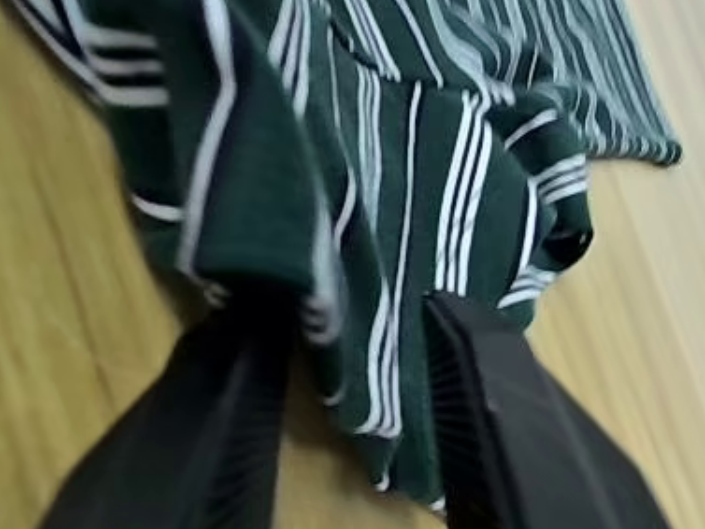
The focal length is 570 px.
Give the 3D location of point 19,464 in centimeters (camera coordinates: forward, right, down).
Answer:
(7.6, -4.6, 2.8)

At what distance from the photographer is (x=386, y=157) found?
0.14 m

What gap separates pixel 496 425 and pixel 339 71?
0.10 m

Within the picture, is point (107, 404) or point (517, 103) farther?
point (517, 103)

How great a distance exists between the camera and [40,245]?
0.08 meters

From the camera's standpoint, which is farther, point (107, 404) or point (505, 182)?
point (505, 182)

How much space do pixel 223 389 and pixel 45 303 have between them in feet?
0.12

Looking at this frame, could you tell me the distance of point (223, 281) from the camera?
80mm

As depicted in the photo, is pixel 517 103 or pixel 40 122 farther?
pixel 517 103

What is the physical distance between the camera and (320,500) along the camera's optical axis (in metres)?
0.11

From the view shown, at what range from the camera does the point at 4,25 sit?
8.8 cm

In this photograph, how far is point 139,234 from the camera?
95 mm

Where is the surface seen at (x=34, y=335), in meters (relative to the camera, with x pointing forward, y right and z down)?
(0.081, -0.047, 0.011)

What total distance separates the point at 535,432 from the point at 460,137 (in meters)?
0.11

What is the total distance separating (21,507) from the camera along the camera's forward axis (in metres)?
0.07

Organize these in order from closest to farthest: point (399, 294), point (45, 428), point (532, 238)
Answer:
point (45, 428)
point (399, 294)
point (532, 238)

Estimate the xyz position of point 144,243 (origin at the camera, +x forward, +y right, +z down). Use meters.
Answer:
(0.095, -0.036, -0.004)

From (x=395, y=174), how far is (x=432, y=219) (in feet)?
0.05

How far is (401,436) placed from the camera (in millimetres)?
117

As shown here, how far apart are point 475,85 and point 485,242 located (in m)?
0.05

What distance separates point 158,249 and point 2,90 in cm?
3.5

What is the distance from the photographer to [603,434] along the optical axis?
0.07m

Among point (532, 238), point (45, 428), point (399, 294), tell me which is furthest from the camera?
point (532, 238)
